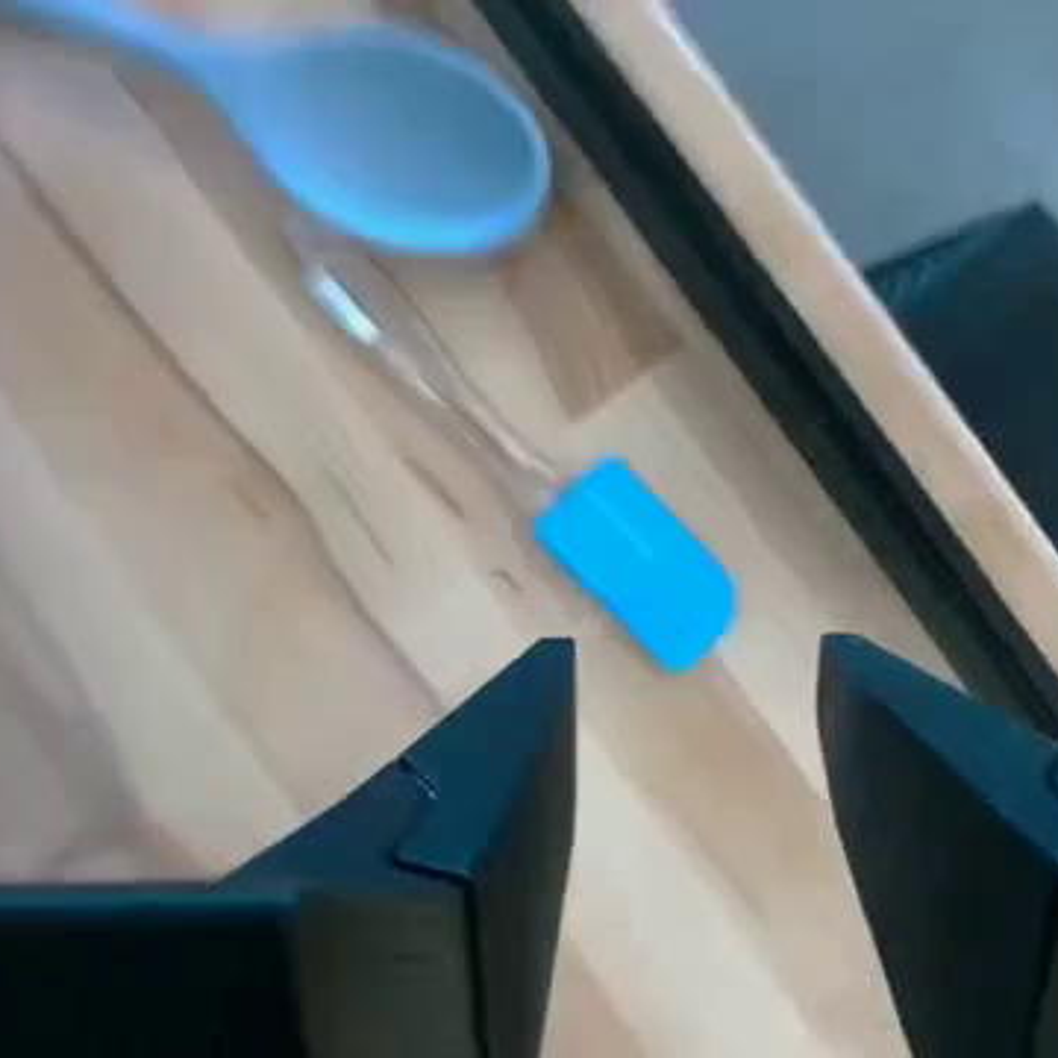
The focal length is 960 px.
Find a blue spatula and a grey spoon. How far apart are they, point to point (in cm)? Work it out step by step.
Blue spatula: pixel (642, 565), depth ≈ 27.2 cm
Grey spoon: pixel (351, 124), depth ≈ 25.9 cm
Gap in the image plane ≈ 14.4 cm
Depth gap = 27.2 − 25.9 = 1.3 cm
Straight-line distance = √(gap in the image plane² + depth gap²) = √(14.4² + 1.3²) = 14.5 cm
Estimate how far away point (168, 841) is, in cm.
29.0
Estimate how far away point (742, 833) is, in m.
0.281
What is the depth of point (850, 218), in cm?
107.7
